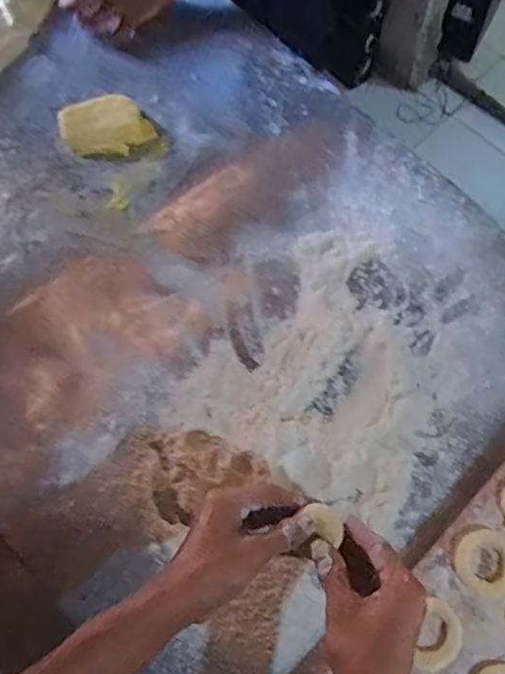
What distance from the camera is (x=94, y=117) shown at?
0.732 meters

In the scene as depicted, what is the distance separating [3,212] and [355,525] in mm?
534

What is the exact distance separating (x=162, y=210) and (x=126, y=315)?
14.1 centimetres

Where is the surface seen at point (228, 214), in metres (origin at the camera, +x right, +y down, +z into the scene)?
(-0.026, -0.140, 0.697)

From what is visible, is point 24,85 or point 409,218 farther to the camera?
point 24,85

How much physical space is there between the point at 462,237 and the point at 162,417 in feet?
1.320

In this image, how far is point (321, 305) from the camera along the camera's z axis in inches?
24.95

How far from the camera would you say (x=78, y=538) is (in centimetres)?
54.2

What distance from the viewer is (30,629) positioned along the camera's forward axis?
511 millimetres

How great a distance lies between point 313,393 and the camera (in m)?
0.597

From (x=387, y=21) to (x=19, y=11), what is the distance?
140.5 centimetres

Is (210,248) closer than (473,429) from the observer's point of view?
No

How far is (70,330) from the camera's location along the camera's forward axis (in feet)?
2.087

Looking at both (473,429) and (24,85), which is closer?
(473,429)

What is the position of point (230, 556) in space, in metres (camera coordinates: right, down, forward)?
(-0.016, 0.158, 0.399)

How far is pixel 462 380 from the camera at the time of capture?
0.606 metres

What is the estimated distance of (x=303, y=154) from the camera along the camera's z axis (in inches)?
28.88

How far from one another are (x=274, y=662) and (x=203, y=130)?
1.992 ft

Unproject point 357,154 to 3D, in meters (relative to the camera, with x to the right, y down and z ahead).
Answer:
(0.133, -0.223, 0.734)

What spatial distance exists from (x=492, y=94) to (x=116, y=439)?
1.958 meters

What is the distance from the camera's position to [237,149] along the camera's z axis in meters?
0.733

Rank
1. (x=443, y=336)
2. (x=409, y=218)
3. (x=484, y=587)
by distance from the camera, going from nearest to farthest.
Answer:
(x=484, y=587) < (x=443, y=336) < (x=409, y=218)

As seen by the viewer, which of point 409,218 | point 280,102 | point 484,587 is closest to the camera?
point 484,587
